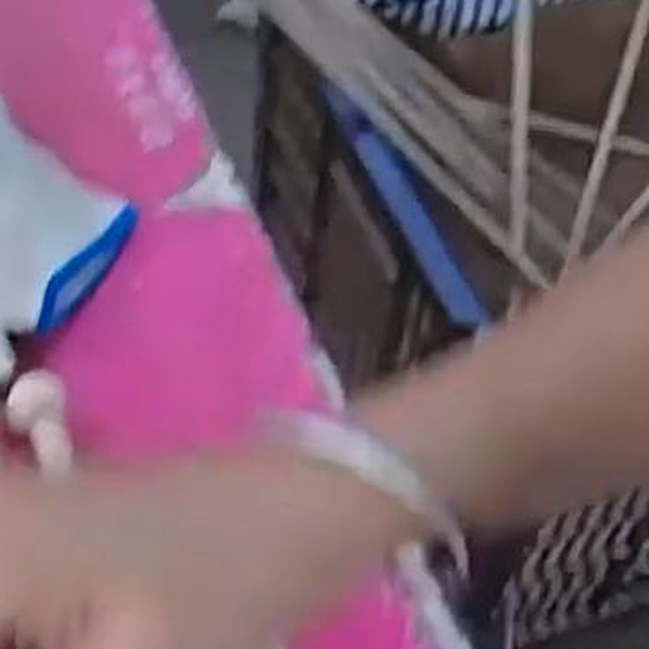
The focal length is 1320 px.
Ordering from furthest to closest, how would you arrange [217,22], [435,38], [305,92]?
1. [217,22]
2. [435,38]
3. [305,92]

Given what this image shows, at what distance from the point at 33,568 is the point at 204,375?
17.0 cm

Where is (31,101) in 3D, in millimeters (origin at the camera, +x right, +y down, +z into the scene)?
(-125, -95, 548)

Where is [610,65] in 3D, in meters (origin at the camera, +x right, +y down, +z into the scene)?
(0.265, -0.240, 1.229)

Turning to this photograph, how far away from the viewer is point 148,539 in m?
0.30

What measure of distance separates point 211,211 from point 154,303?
0.05 metres

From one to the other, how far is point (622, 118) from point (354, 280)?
0.994ft

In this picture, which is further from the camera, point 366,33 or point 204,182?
point 366,33

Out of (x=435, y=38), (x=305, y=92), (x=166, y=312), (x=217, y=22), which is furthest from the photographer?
(x=217, y=22)

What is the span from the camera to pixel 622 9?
1184mm

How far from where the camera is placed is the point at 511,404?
344 mm

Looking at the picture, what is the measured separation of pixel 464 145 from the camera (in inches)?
42.00

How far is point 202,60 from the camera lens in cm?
144.1

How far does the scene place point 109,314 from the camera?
476 mm

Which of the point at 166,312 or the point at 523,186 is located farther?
the point at 523,186

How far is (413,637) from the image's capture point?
16.38 inches

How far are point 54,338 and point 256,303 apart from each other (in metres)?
0.07

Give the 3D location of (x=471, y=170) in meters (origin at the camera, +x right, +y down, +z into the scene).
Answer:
(0.117, -0.124, 1.060)

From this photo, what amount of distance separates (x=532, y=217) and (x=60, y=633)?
87.8 centimetres

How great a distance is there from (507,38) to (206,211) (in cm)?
69.0

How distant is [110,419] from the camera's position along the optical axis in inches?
17.52

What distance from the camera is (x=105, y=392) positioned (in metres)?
0.45

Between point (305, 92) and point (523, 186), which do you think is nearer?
point (305, 92)
